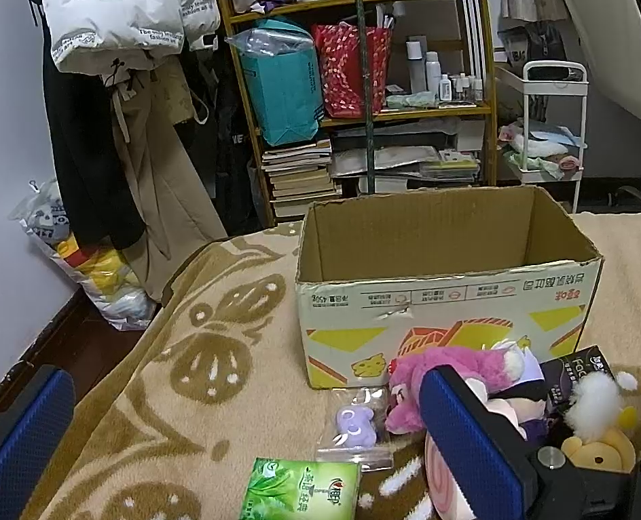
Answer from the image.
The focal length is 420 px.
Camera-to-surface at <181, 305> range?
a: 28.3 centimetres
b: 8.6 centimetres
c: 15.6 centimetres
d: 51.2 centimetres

d

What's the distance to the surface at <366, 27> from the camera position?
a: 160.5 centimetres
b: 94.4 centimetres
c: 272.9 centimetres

b

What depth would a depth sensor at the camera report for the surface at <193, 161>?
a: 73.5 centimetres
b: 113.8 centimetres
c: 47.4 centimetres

b

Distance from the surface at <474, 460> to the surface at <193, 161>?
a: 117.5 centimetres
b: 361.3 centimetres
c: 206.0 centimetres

a

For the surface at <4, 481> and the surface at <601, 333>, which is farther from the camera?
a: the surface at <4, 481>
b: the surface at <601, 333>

b

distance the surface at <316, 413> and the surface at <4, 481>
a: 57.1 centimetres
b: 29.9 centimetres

b

